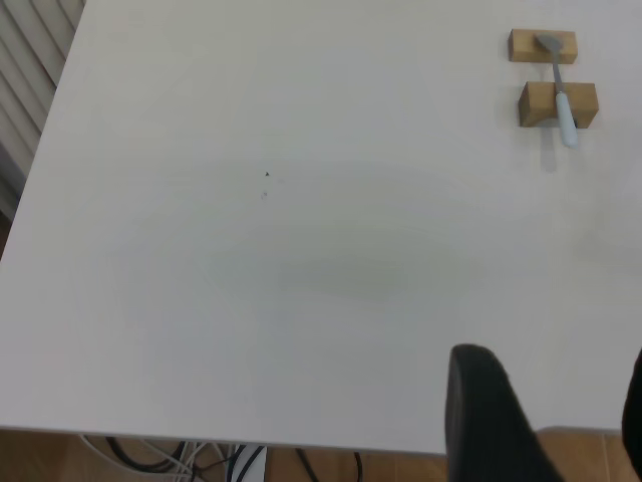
camera to the spoon near (560, 95) distance pls
[centimeters] Roughly 54.1 centimeters
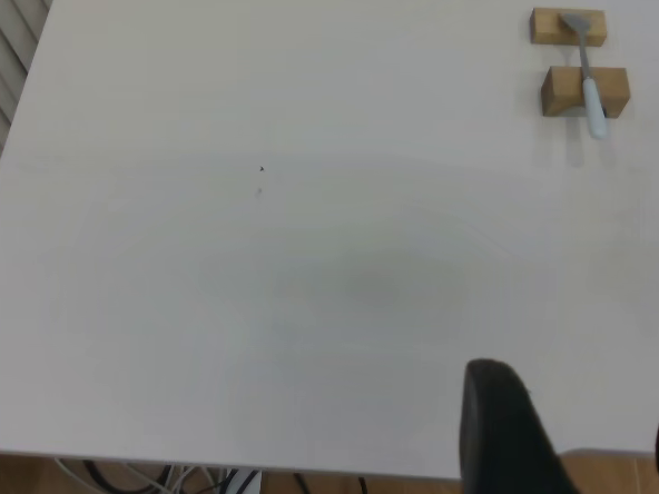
camera to the spoon near (590, 90) distance pls
[centimeters] Roughly 53.7 centimeters
